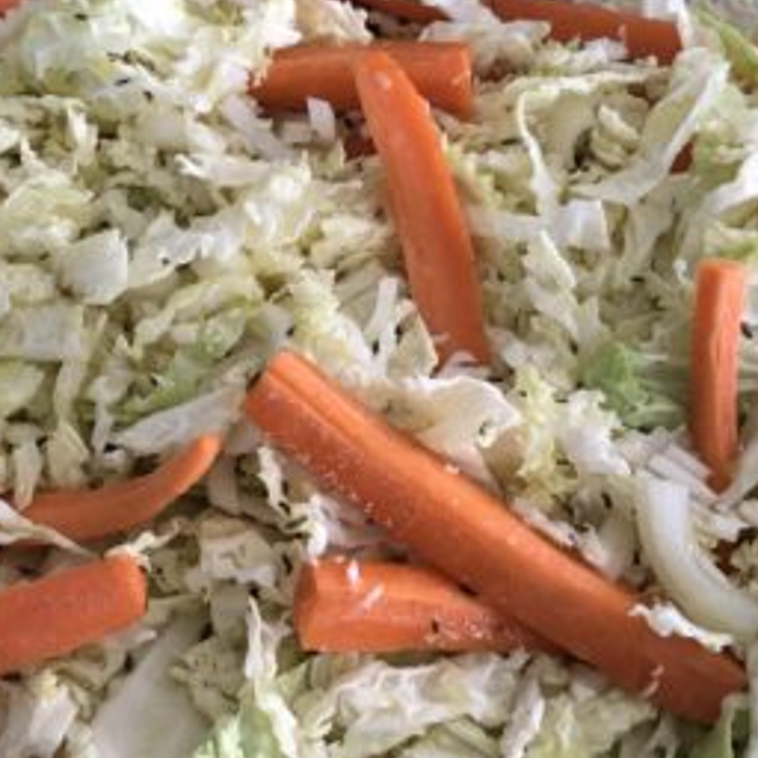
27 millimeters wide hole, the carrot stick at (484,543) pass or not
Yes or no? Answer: Yes.
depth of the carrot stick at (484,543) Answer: Roughly 481 millimeters.
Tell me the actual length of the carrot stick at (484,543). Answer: Roughly 103 millimeters.
